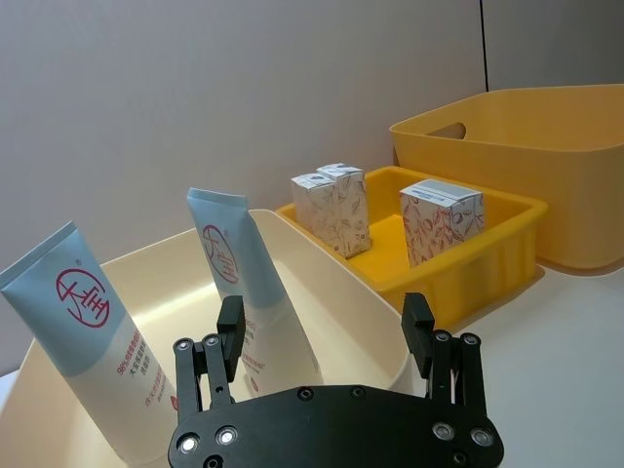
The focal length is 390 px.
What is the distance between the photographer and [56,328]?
0.632 feet

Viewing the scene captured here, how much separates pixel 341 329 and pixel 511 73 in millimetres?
497

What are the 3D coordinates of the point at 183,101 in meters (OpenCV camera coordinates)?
(-0.142, -0.149, 0.425)

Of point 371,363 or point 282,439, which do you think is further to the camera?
point 371,363

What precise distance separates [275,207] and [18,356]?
0.344 m

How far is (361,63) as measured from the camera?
0.488 meters

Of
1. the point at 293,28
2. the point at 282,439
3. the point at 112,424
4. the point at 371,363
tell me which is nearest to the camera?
the point at 282,439

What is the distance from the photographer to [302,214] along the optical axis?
0.447 m

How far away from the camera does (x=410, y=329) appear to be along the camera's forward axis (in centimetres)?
16.9

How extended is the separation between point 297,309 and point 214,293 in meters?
0.128

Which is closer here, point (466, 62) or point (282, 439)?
point (282, 439)

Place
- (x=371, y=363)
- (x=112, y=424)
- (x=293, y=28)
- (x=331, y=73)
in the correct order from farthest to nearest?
(x=331, y=73) → (x=293, y=28) → (x=371, y=363) → (x=112, y=424)

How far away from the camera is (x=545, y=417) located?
23.5 centimetres

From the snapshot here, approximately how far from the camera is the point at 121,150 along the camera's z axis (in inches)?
16.37

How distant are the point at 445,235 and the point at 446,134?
0.315m

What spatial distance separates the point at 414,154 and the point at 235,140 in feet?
0.721

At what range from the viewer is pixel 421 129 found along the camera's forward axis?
0.545 metres

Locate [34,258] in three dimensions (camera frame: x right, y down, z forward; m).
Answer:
(-0.146, 0.012, 0.200)

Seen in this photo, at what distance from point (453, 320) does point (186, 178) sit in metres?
0.327

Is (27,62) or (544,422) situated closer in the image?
(544,422)

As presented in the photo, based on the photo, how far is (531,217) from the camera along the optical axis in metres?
0.305

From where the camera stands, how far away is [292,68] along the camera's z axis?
1.502 feet

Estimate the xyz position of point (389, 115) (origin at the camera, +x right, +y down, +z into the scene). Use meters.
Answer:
(0.108, -0.165, 0.526)
